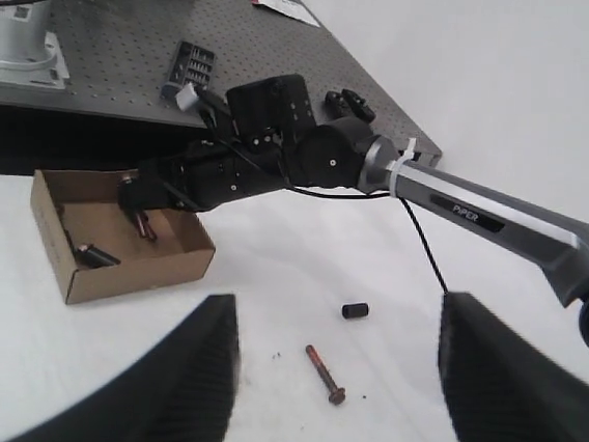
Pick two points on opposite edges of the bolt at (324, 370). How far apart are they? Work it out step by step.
Actual span ≈ 7.1 cm
Edges: (314, 347), (340, 403)
Span in pixels = √((340 - 314)² + (403 - 347)²) = 62 px
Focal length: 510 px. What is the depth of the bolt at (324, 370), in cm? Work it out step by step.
Distance from the camera = focal length · actual span / span in pixels = 510 · 7.1 / 62 = 58.4 cm
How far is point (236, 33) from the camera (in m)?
1.091
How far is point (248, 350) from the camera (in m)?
0.548
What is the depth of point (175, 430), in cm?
7.7
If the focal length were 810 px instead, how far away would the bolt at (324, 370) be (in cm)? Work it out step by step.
Distance from the camera = focal length · actual span / span in pixels = 810 · 7.1 / 62 = 92.8 cm
